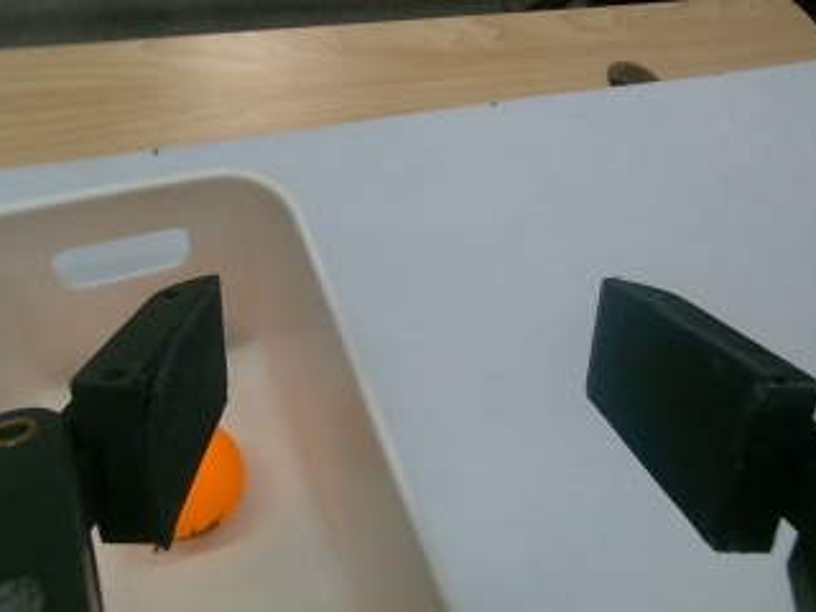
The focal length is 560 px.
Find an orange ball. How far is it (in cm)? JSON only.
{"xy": [215, 495], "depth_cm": 19.4}
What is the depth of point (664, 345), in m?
0.084
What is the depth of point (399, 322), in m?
0.261
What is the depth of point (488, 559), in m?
0.221
